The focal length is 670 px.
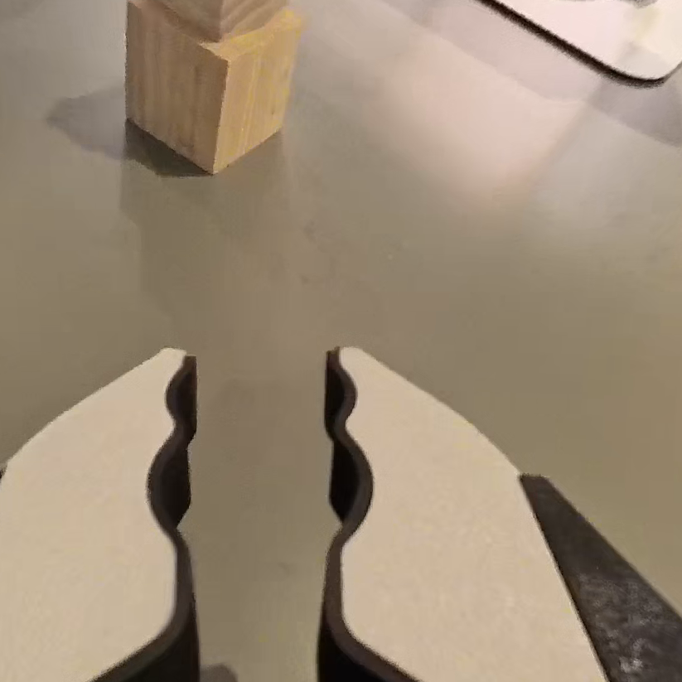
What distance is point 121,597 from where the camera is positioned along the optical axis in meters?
0.069

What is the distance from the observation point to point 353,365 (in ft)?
0.392

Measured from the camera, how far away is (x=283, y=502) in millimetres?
202

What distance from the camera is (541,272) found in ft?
1.004

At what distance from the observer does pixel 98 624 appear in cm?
6.6
